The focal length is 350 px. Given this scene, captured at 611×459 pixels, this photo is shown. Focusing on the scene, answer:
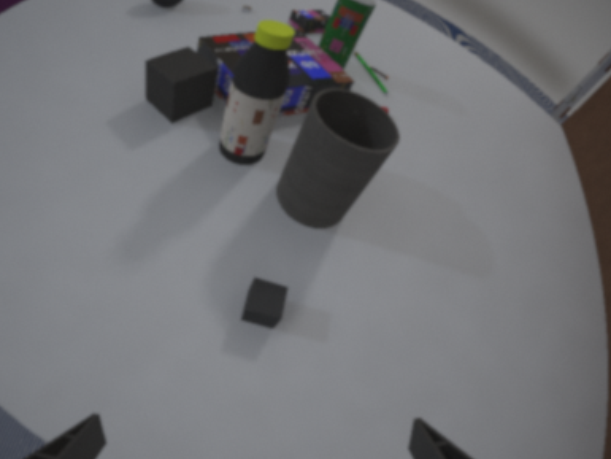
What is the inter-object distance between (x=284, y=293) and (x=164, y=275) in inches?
4.02

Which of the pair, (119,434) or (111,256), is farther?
(111,256)

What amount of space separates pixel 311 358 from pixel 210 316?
91 mm

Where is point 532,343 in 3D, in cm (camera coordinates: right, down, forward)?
(29.9, 13.6, 37.5)

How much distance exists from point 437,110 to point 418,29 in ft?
1.360

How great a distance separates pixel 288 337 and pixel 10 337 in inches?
9.28

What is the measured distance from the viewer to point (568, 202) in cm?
62.8

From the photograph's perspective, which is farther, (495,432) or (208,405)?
(495,432)

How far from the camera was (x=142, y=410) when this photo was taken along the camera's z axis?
0.696ft

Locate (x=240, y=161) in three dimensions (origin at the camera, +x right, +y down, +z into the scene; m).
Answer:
(-0.066, -0.072, 0.356)

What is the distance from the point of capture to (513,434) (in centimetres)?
29.9

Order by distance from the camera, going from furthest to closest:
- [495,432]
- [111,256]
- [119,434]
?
[495,432]
[111,256]
[119,434]

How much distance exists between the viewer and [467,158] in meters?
0.527

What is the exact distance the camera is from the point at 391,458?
250mm

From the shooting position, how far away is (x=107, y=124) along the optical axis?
1.108 ft

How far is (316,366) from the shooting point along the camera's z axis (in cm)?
27.5

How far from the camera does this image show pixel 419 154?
47.9 cm
